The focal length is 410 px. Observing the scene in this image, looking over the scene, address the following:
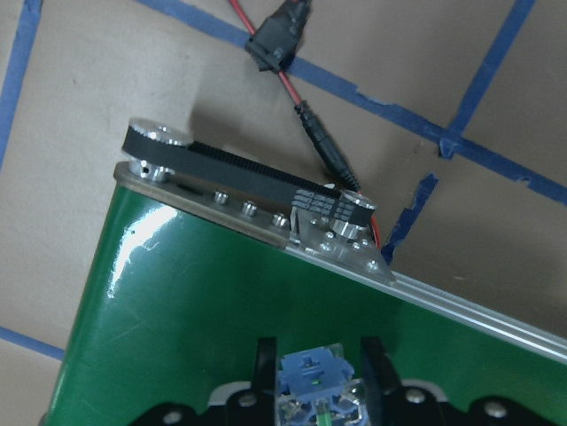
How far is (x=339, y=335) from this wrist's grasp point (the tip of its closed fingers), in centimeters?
2.9

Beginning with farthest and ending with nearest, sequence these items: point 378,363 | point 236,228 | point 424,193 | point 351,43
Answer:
point 424,193, point 351,43, point 236,228, point 378,363

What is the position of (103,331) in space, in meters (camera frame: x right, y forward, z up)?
(-0.082, 0.183, -0.053)

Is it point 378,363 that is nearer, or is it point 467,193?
point 378,363

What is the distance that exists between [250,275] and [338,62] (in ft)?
0.407

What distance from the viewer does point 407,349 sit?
190mm

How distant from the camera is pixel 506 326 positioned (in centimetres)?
19.8

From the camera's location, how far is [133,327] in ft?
0.601

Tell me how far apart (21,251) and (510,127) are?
0.996 ft

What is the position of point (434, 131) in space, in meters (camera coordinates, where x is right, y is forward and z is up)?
(0.083, 0.232, 0.045)

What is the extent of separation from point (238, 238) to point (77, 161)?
0.422 feet

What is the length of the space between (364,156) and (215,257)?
11.0 centimetres

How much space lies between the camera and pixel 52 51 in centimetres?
21.9

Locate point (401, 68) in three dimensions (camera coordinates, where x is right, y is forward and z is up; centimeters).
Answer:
(6.2, 22.1, 7.7)

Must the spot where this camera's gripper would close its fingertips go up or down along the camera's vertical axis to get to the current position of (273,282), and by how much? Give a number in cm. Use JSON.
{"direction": "up", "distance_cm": 2.8}

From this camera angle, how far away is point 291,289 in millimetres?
180

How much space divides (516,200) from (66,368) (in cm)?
25.8

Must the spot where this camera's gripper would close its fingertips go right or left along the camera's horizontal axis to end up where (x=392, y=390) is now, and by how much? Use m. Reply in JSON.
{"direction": "right", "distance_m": 0.018}

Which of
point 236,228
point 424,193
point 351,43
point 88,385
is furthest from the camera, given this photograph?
point 424,193

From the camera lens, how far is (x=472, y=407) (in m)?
0.106

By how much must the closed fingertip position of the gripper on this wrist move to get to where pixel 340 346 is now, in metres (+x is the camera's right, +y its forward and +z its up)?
(0.011, 0.017, 0.000)

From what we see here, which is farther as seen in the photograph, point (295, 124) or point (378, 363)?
point (295, 124)

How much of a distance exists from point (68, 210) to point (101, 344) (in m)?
0.100

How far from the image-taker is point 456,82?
0.223 meters

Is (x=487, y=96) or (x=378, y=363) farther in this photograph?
(x=487, y=96)

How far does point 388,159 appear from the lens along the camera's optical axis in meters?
0.237

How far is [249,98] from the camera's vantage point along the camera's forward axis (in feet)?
0.743
